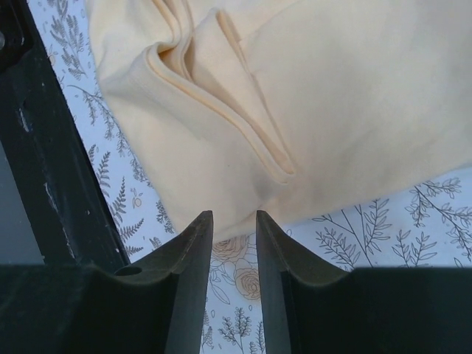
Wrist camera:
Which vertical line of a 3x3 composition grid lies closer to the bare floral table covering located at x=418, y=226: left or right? right
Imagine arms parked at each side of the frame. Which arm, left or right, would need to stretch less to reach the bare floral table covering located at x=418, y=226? right
